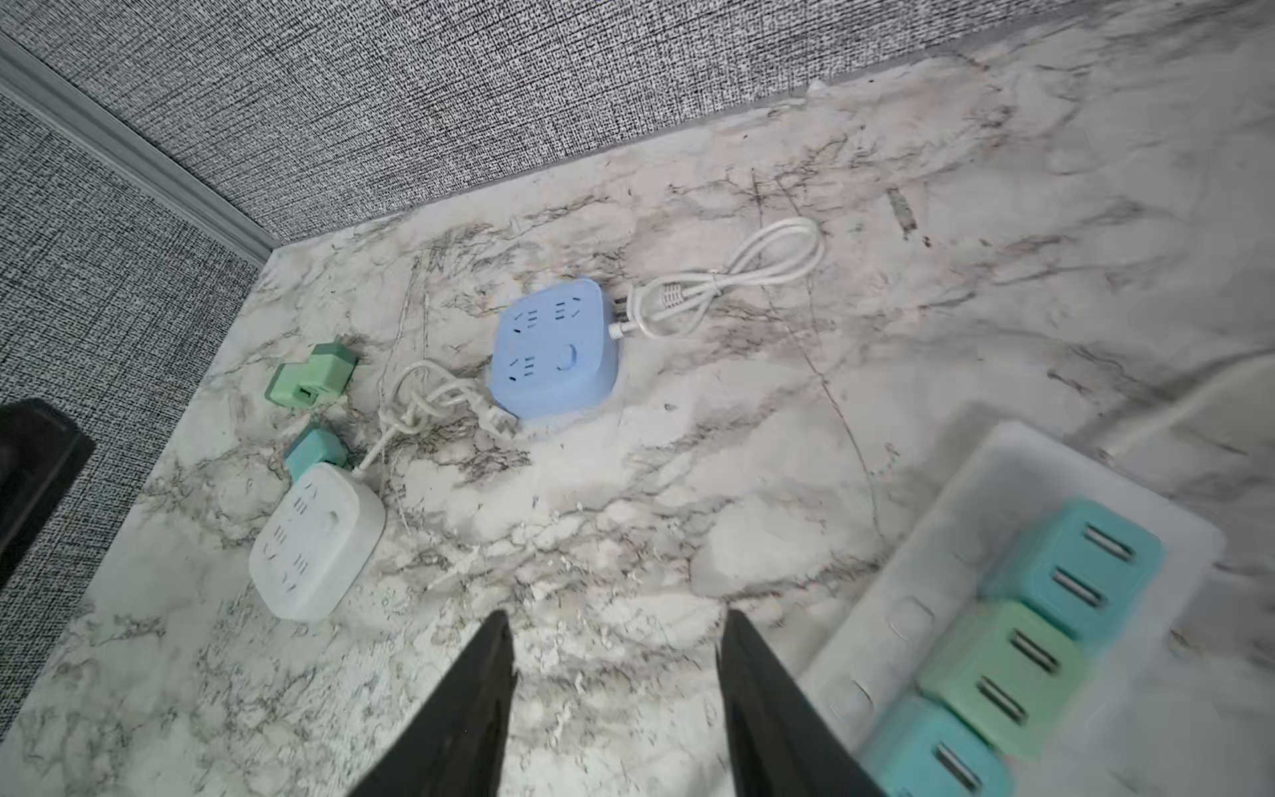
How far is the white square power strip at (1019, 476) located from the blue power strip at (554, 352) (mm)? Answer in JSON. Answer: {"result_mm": 289}
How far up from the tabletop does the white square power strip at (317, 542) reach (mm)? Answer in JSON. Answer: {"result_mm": 32}
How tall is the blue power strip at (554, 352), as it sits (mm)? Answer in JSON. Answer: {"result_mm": 33}
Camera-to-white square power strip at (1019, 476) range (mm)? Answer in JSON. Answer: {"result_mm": 226}
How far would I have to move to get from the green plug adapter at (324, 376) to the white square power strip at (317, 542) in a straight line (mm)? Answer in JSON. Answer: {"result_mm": 180}
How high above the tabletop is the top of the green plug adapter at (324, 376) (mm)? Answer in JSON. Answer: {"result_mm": 28}
